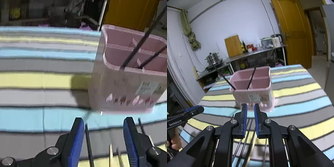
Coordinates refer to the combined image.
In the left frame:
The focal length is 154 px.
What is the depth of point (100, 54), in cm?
26.7
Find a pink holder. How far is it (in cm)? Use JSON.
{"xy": [130, 75], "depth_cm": 24.7}
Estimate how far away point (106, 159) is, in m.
0.227
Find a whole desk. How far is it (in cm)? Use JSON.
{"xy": [10, 85], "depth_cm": 28.1}
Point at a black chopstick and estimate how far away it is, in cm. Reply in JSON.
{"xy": [91, 162], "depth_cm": 21.8}
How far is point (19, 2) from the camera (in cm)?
115.5
